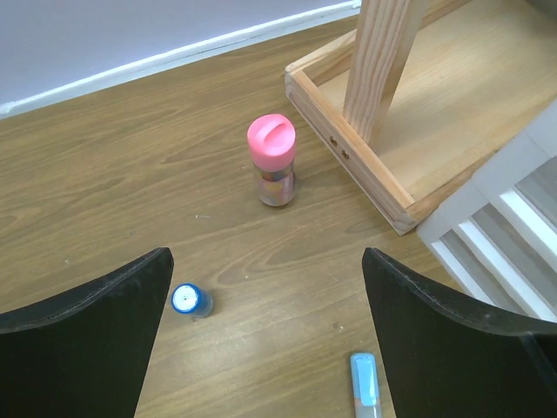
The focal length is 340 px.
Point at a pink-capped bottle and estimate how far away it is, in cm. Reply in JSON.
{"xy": [271, 134], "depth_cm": 28.9}
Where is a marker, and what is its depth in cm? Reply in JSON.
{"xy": [362, 361], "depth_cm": 32.6}
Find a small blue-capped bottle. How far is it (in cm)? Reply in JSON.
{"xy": [192, 300], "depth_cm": 31.0}
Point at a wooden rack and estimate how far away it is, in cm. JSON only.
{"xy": [479, 77], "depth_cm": 45.1}
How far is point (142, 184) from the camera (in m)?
0.420
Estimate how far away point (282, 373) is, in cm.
34.0
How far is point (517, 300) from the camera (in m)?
0.287
